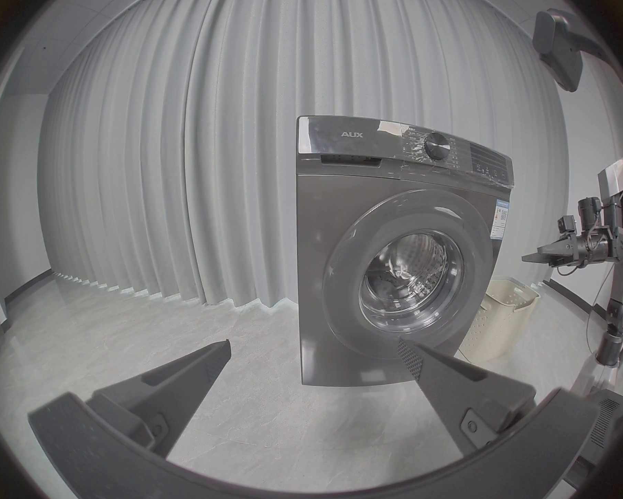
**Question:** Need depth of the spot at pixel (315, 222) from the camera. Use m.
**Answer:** 0.372 meters

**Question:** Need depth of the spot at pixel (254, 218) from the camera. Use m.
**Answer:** 0.885 meters

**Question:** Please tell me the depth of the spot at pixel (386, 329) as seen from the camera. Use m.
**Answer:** 0.467 meters

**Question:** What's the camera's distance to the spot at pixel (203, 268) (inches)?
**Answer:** 37.0 inches

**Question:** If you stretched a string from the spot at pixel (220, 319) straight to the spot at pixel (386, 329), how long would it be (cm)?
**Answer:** 88.8 centimeters

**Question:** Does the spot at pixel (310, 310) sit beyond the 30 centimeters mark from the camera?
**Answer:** yes

